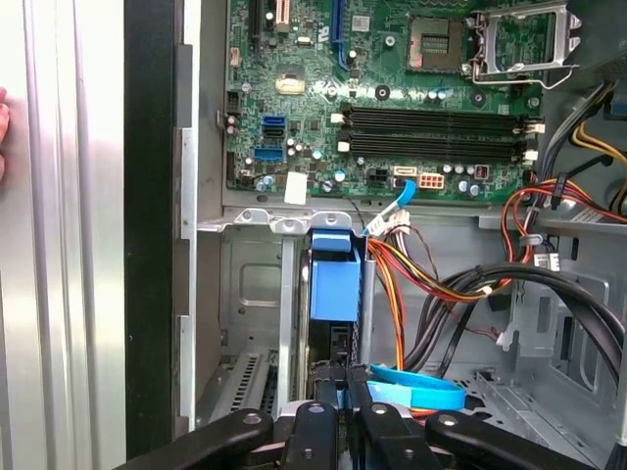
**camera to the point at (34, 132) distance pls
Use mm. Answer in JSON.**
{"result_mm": 325}

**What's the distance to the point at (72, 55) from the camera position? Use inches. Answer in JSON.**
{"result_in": 12.6}

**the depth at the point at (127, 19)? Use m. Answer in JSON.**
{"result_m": 0.147}

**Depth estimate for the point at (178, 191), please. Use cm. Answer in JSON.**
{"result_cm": 15.9}

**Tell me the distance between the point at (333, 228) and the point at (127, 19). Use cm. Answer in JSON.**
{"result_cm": 11.6}

